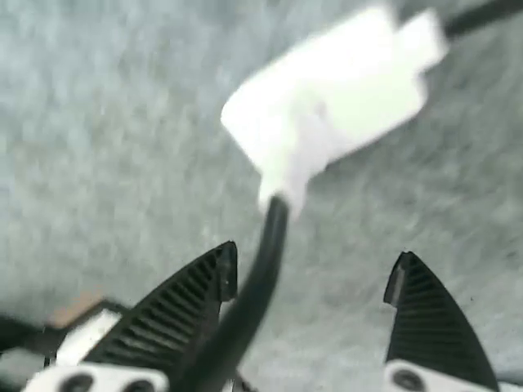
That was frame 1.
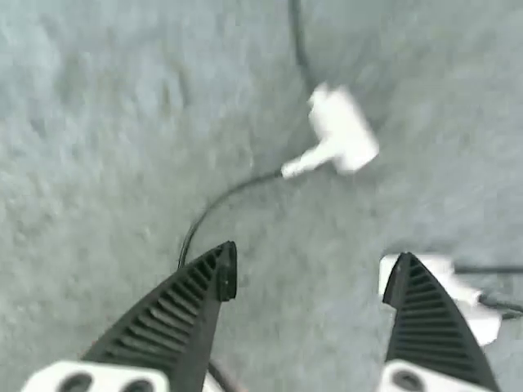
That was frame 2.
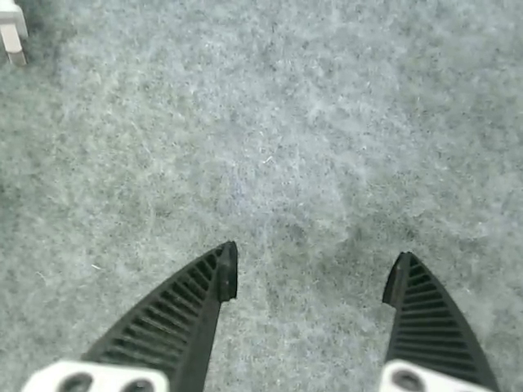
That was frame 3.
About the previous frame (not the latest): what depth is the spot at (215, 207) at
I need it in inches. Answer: 10.3 inches.
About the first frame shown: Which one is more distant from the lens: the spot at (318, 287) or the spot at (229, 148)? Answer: The spot at (318, 287).
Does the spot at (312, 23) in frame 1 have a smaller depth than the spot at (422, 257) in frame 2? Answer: Yes.
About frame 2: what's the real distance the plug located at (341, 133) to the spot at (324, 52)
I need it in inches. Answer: 2.5 inches.
